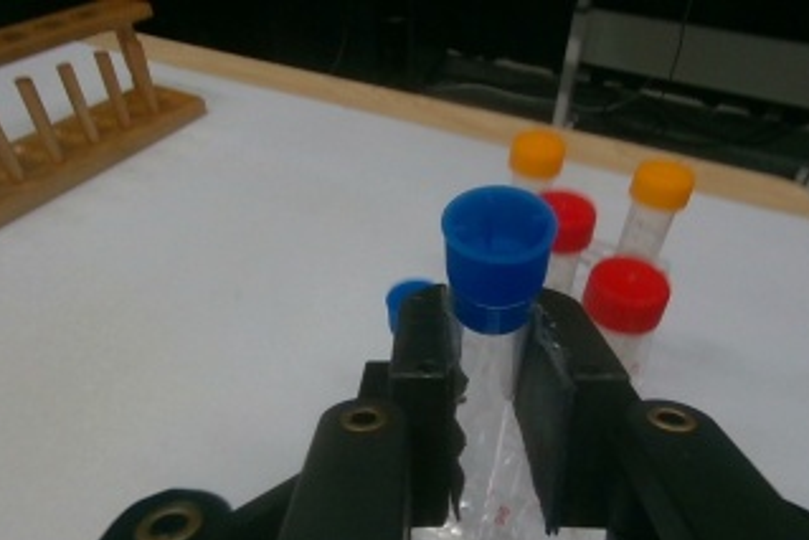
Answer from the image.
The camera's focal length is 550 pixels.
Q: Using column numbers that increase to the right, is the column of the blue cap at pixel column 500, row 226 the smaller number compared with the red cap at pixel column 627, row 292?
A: Yes.
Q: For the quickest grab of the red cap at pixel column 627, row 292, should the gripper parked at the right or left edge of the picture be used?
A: Right.
